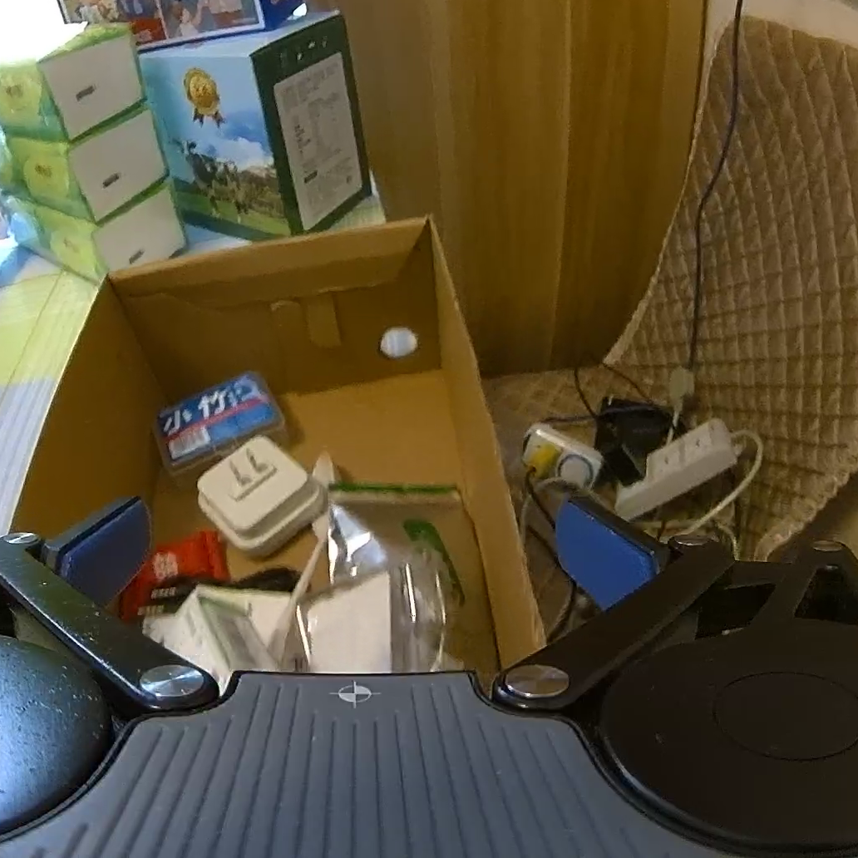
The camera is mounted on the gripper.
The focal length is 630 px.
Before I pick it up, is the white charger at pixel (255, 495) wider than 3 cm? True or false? true
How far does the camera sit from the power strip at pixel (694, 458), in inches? 23.9
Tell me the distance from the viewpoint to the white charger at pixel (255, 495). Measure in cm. 36.0
